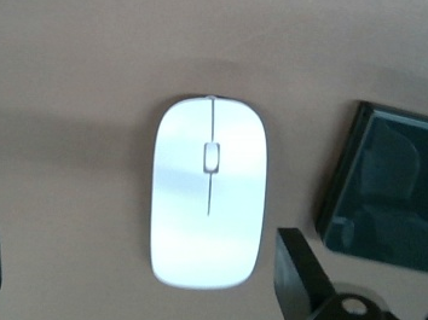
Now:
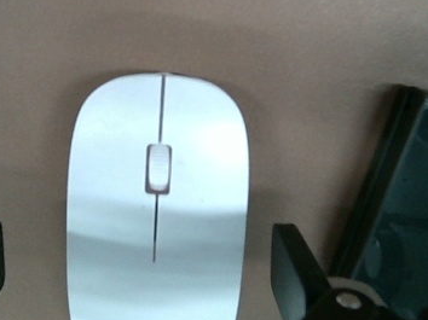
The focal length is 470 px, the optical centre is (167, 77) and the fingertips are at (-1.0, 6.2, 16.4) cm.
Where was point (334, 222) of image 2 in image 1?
[318, 189]
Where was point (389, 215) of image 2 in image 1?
[362, 195]
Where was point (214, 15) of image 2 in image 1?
[242, 58]
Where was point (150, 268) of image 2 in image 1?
[205, 219]
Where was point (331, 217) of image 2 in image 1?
[317, 186]
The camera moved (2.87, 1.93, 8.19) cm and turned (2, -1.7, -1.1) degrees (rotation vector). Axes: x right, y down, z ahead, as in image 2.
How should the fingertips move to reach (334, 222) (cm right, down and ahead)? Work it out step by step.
Same point in image 1: (318, 189)
Lens distortion: small, but there's too little parallax to triangulate reliably
Estimated depth ≈ 16.2 cm
Right of the camera = (x - centre x) · depth / focal length = (334 - 167) · 16.2 / 470 = 5.8 cm
Down from the camera = (y - centre y) · depth / focal length = (222 - 77) · 16.2 / 470 = 5.0 cm
From the fingertips = (right, down, depth) - fingertips = (5.8, 5.0, 16.2) - (-1.0, 6.2, 16.4) = (6.8, -1.2, -0.2) cm
Between the fingers? no
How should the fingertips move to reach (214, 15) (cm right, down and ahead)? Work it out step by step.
Same point in image 1: (242, 58)
Lens distortion: small
Corrected for the turn = (242, 58) rotated by (-2, 1.7, 1.1) degrees = (257, 76)
Disparity in y = 76 - 15 = 61 px
Pixels from centre = 76 - 77 = -1 px
Depth = (focal length · move down - pixels from centre · move ahead) / disparity = (470 · 1.93 - (-1) · 8.19) / 61 = (907.1 - (-8.19)) / 61 = 915.29 / 61 = 15.0 cm
Right of the camera = (x - centre x) · depth / focal length = (214 - 167) · 15.0 / 470 = 1.5 cm
Down from the camera = (y - centre y) · depth / focal length = (15 - 77) · 15.0 / 470 = -2.0 cm
From the fingertips = (right, down, depth) - fingertips = (1.5, -2.0, 15.0) - (-1.0, 6.2, 16.4) = (2.5, -8.2, -1.4) cm
Between the fingers? no
